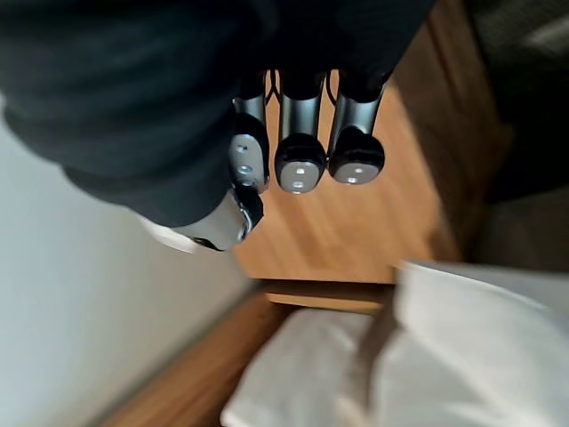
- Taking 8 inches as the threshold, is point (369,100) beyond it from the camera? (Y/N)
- N
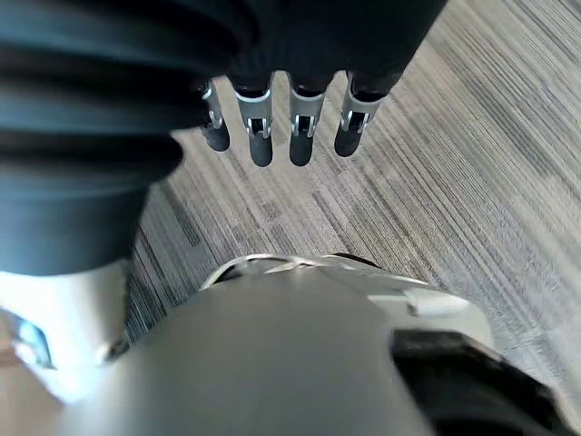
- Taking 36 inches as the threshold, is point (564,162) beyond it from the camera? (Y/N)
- N
